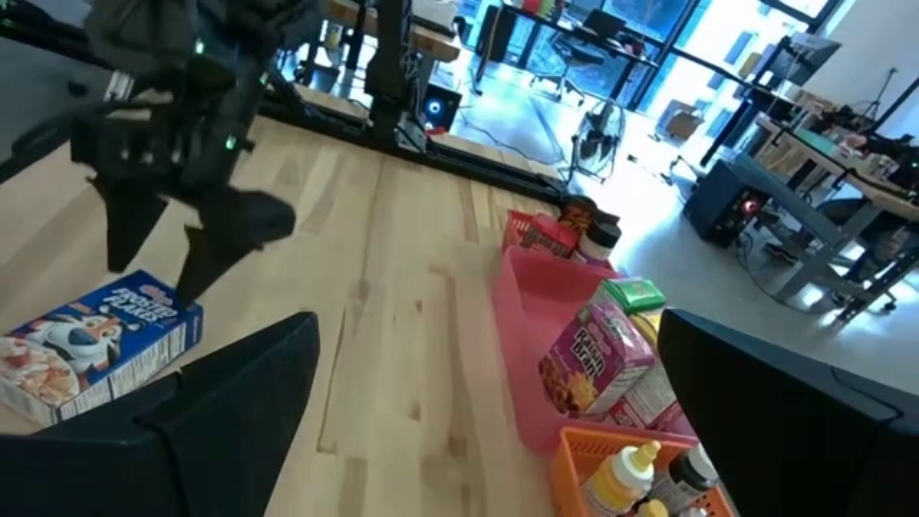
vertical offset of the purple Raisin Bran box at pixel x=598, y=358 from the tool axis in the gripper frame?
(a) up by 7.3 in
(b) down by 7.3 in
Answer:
b
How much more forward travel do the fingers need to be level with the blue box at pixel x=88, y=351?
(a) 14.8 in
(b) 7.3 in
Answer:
b
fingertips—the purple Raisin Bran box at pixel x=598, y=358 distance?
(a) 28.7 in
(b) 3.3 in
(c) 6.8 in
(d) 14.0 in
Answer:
d
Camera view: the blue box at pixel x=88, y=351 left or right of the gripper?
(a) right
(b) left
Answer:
b
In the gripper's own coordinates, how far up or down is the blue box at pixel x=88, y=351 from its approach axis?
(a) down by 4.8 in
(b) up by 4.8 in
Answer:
a
